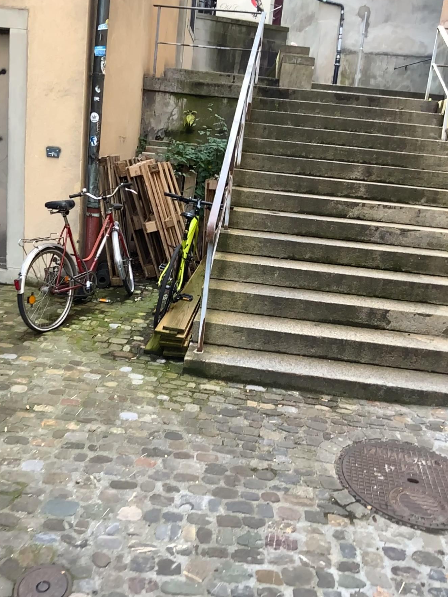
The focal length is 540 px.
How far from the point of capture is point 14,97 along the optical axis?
15.0 ft

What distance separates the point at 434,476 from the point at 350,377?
36.5 inches

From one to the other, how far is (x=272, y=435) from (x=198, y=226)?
2.37m

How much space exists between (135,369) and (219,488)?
127 cm

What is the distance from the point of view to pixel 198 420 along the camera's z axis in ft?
9.92

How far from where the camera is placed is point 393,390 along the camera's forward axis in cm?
355

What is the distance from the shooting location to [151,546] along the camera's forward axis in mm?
2058

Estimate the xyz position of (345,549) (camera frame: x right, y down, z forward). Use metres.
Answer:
(0.48, 0.99, 2.15)

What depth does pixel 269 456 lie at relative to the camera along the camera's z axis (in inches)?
108

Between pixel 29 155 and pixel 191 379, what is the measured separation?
2610mm

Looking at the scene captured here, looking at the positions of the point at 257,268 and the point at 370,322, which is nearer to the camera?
the point at 370,322

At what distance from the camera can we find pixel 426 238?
4.75 meters

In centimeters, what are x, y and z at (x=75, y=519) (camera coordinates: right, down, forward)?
(-59, 88, 216)

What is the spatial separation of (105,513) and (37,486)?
347 mm

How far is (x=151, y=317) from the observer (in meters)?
3.85

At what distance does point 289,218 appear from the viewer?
192 inches

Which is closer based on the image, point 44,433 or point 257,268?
point 44,433

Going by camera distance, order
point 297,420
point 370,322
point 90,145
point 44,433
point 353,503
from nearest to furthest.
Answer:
1. point 353,503
2. point 44,433
3. point 297,420
4. point 370,322
5. point 90,145

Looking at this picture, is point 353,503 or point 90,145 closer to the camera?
point 353,503

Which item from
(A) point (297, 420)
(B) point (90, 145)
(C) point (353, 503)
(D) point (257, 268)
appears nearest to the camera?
(C) point (353, 503)

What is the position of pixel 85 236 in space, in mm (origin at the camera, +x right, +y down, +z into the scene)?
(-1229, -553, 4742)

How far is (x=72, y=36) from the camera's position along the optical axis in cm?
442

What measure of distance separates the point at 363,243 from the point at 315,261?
0.51 meters
